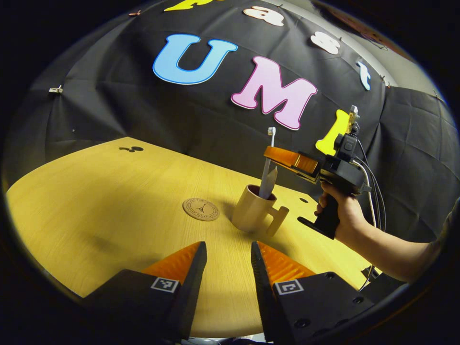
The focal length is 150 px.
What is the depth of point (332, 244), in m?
0.386
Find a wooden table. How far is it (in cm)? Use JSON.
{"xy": [118, 211], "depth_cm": 22.2}
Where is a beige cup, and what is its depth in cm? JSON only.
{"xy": [254, 211], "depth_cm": 32.3}
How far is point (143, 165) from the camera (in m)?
0.440
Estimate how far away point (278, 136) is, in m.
0.672
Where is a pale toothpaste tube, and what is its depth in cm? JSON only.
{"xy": [269, 185], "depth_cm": 32.6}
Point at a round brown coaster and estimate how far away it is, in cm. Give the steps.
Pixel: (201, 209)
Endpoints: (182, 204), (219, 214)
Size in pixels = sqrt((219 - 182)^2 + (214 - 204)^2) = 38 px
Physical size ≈ 9.1 cm
Distance = focal length * physical size / size in pixels = 150 * 9.1 / 38 = 35.9 cm
